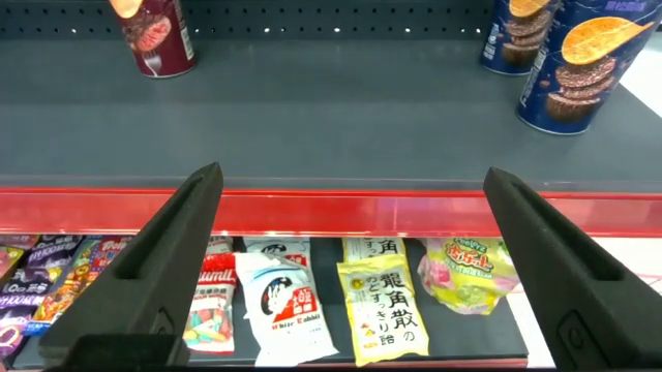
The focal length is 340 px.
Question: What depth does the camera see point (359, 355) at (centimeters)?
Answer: 46.2 cm

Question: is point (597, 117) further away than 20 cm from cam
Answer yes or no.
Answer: Yes

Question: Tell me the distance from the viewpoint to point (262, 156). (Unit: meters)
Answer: 0.257 m

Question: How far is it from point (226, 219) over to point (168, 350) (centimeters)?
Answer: 18.2 cm

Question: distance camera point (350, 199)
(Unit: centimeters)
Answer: 22.9 cm

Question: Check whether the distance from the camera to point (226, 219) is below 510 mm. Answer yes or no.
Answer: Yes

